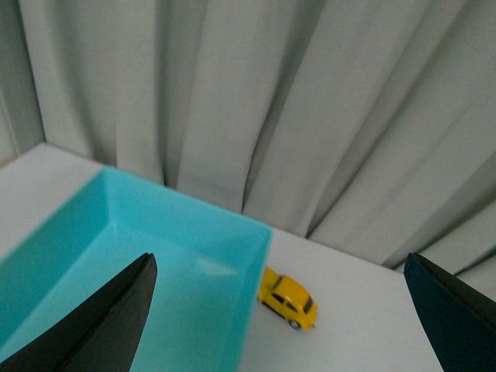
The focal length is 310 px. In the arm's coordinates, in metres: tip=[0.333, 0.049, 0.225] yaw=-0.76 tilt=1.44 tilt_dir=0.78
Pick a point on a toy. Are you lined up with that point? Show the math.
Toy: at (287, 298)
Going straight down, the gripper lands: below the image
Offset right in the image ≈ 0.116 m
Offset up in the image ≈ 0.167 m
Image right, in the arm's axes = (cos(yaw), sin(yaw)) = (cos(-0.76), sin(-0.76)) = (0.725, -0.689)
Image up, in the arm's axes = (-sin(yaw), cos(yaw)) = (0.689, 0.725)
Move = offset right × image right + offset up × image up = 0.116 × (0.725, -0.689) + 0.167 × (0.689, 0.725) = (0.199, 0.041) m
Target = tip + move = (0.333, 0.049) + (0.199, 0.041) = (0.532, 0.090) m
Length of the move = √(0.199² + 0.041²) = 0.203 m
Lined up (within 0.02 m)? 0.203 ≥ 0.02, so no
